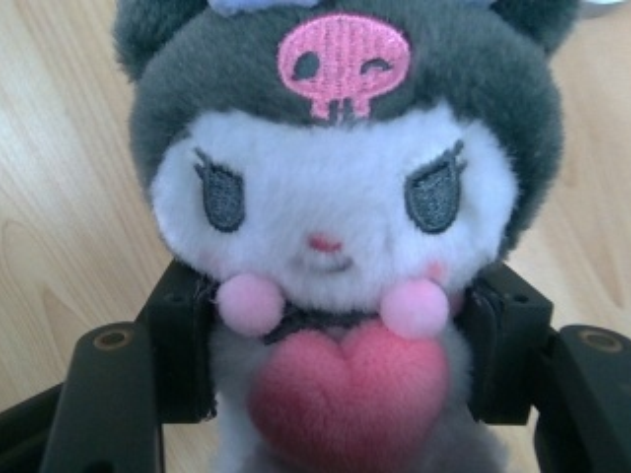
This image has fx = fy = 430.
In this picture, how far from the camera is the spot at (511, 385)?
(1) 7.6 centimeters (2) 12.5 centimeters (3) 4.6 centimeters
1
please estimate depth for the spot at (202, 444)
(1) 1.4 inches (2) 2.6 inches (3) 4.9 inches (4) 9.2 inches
4
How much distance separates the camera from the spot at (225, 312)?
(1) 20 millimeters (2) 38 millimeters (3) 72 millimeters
3
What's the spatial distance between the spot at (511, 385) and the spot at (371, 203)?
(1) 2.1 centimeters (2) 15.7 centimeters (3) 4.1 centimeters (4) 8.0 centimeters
3
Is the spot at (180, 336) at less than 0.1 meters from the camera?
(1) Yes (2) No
1
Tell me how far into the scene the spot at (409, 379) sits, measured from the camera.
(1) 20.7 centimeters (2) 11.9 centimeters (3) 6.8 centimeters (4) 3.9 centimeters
3
